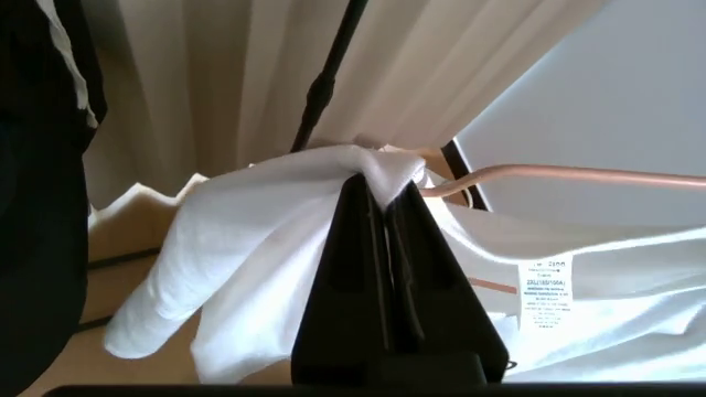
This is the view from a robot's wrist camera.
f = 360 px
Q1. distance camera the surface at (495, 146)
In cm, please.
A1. 142.5 cm

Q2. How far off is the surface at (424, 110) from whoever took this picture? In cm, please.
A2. 128.5 cm

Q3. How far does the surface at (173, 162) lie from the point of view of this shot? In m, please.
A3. 1.030 m

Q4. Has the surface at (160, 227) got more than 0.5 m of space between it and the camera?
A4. yep

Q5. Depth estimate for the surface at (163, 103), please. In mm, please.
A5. 801 mm

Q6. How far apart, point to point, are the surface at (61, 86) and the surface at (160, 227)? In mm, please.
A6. 864 mm

